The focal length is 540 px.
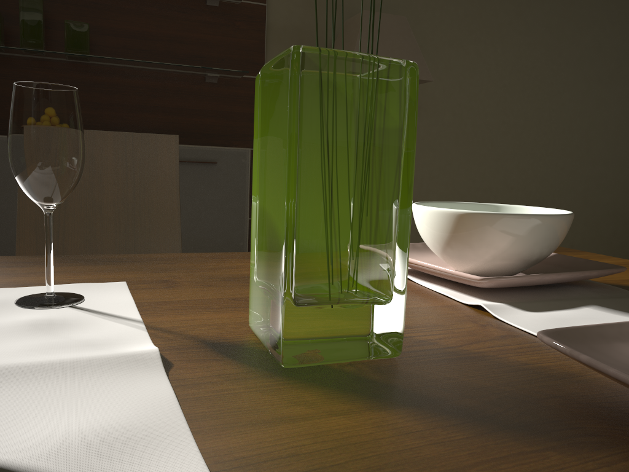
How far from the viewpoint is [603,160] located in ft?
13.7

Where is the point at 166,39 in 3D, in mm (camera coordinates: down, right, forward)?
(-1051, -791, 2916)

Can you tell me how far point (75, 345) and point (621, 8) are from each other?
4.70 metres

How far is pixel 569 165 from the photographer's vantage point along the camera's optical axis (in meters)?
4.06

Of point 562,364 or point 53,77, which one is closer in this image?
point 562,364

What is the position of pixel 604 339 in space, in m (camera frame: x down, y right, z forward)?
(0.08, 0.23, 0.44)

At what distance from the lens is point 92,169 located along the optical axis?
1275 mm

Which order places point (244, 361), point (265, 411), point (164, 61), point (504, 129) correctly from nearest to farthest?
point (265, 411)
point (244, 361)
point (164, 61)
point (504, 129)

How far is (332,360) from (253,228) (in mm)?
145

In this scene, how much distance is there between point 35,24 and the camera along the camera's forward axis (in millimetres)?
2510

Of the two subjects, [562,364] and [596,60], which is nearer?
[562,364]

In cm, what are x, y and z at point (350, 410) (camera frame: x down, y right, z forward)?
(12, 2, 37)

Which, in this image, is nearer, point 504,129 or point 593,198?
point 504,129

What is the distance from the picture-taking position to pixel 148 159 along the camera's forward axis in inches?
52.1

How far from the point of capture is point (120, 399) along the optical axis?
0.36 m

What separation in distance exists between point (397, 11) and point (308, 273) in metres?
3.35

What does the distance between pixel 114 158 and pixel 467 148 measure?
2.89 metres

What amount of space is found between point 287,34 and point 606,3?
97.9 inches

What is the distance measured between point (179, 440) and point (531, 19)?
13.5 feet

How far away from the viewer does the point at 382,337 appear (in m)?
0.46

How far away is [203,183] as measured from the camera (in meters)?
2.74

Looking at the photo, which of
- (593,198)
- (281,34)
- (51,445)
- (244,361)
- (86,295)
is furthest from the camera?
(593,198)

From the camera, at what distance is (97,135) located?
1.28 meters
